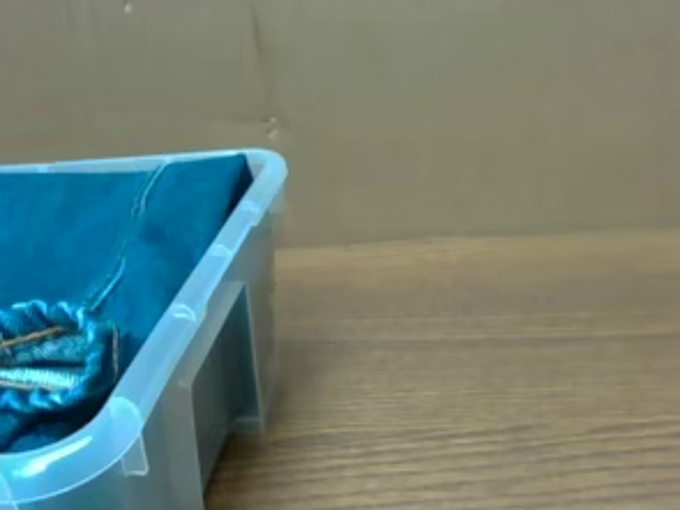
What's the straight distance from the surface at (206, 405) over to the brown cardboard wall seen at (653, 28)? around 17.6 inches
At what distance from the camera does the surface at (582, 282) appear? around 21.2 inches
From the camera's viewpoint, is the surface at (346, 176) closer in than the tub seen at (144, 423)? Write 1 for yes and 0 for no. 0
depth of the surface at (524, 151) around 24.0 inches
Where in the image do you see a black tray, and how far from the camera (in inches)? not in frame
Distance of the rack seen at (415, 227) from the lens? rack not found
